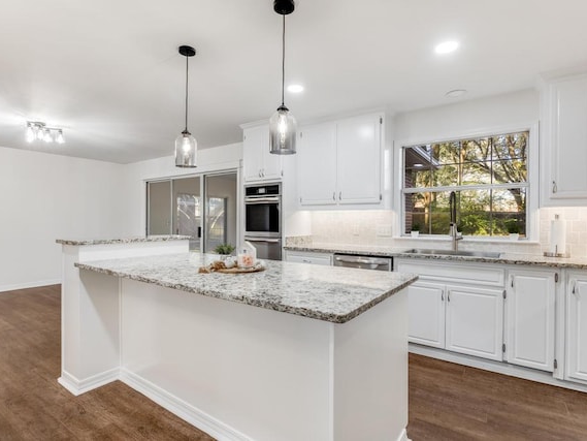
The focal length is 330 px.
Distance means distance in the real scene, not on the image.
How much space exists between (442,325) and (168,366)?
2.27 meters

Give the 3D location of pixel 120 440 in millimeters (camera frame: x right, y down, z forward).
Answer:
(-998, 1266, 1912)

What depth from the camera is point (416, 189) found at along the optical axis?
367 cm

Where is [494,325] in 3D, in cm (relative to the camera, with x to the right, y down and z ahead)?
(165, 86, 273)

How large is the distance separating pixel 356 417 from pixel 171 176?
5.60m

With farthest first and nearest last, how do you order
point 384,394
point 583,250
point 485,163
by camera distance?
point 485,163 → point 583,250 → point 384,394

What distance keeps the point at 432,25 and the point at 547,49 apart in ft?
3.06

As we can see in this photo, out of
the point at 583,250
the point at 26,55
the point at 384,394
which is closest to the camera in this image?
the point at 384,394

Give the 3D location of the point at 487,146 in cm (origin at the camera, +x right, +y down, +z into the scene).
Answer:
(194, -74, 332)

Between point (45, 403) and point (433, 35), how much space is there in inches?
140

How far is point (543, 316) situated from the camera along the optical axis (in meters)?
2.56

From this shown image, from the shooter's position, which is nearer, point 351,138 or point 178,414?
point 178,414

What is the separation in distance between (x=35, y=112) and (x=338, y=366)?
13.6ft

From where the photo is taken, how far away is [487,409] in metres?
2.22

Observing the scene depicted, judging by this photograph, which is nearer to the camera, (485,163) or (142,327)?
(142,327)

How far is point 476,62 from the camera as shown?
2.46 meters

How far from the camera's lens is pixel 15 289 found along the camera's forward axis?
553 centimetres

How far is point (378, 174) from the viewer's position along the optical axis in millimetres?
3407

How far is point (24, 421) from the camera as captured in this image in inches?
82.2

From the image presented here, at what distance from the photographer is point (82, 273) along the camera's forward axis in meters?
2.40

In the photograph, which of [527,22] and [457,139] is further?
[457,139]

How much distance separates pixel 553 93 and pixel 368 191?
1683 millimetres

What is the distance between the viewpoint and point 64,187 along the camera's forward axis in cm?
612
